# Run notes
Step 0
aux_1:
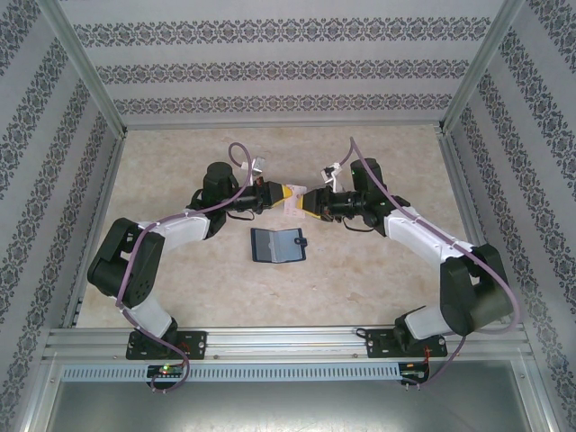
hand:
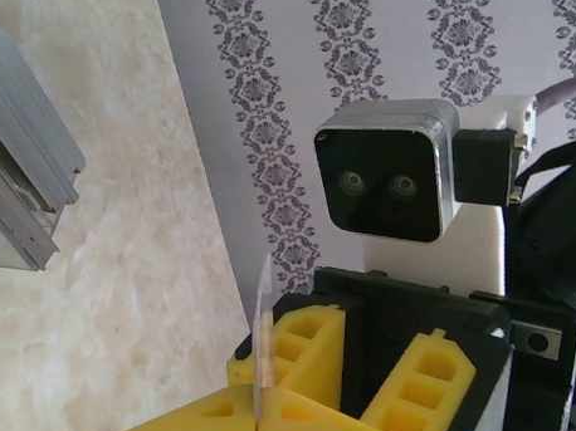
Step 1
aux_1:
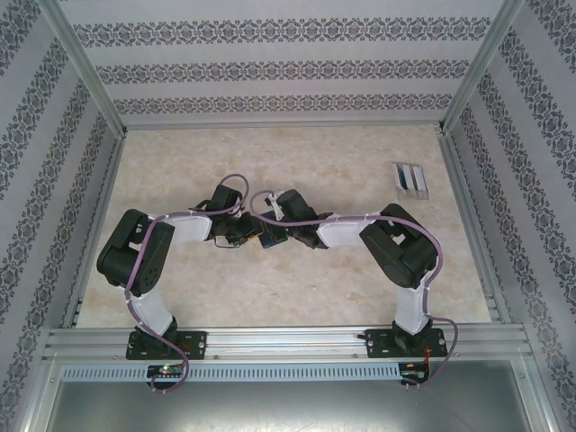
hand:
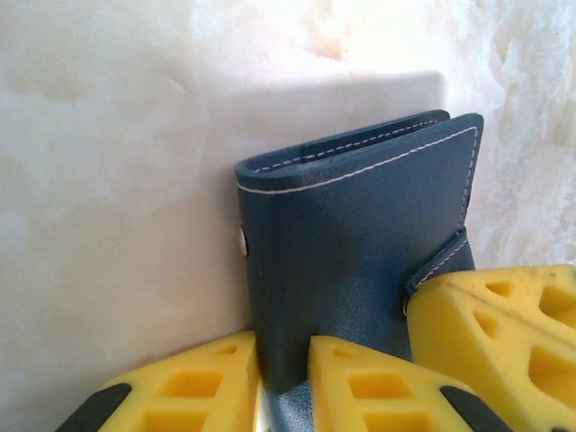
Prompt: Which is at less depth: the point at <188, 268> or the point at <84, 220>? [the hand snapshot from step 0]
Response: point at <84, 220>

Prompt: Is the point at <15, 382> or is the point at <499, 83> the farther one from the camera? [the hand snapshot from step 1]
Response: point at <499, 83>

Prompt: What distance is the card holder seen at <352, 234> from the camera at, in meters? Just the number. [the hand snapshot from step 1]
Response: 0.079

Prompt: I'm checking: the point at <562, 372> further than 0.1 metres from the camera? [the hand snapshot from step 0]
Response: Yes

